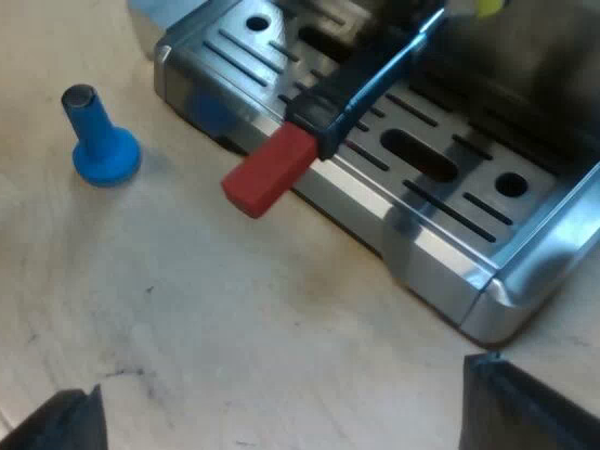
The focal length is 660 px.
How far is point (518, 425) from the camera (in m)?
0.09
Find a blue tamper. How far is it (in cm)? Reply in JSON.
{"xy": [107, 151], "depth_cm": 48.7}
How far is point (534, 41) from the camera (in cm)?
39.5
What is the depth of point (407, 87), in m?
0.45
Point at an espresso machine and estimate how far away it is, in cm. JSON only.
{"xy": [464, 178], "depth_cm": 40.5}
